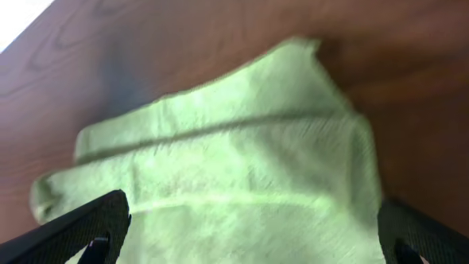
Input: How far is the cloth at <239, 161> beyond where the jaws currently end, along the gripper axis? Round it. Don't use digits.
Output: seven centimetres
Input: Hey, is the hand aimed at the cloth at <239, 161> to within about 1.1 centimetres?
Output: no
